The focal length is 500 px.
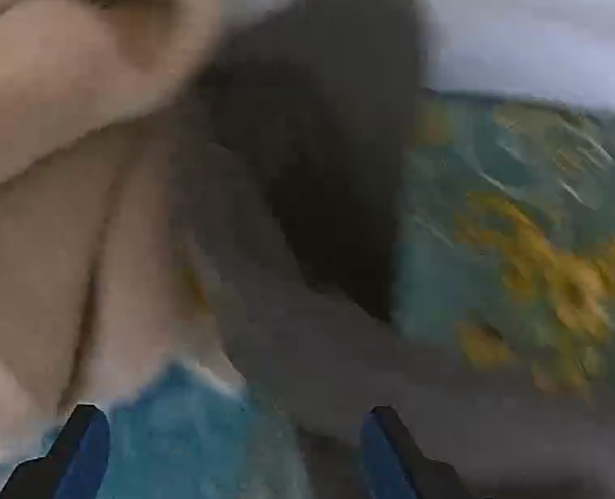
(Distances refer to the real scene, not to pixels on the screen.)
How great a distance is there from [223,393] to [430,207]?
16.7cm

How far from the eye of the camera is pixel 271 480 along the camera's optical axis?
0.867ft

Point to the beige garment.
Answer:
[27,166]

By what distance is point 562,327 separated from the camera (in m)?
0.28

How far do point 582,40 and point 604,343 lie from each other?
0.20 meters

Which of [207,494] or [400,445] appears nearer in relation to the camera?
[400,445]

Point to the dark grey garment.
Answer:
(335, 166)

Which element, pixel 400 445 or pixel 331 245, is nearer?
pixel 400 445

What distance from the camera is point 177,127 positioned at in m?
0.25

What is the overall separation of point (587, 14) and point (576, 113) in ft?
0.24

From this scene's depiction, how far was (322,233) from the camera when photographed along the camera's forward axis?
0.900ft

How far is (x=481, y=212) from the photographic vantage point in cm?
30.3

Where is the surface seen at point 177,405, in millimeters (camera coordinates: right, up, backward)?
(-75, -92, -278)

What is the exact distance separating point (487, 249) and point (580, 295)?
0.07 meters

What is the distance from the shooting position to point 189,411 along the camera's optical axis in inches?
10.91

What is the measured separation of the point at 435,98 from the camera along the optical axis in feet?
1.07

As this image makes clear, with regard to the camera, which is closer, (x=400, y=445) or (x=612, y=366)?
(x=400, y=445)

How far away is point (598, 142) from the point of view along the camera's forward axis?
1.030 ft

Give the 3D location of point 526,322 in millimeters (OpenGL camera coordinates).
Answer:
(135, -42, -284)
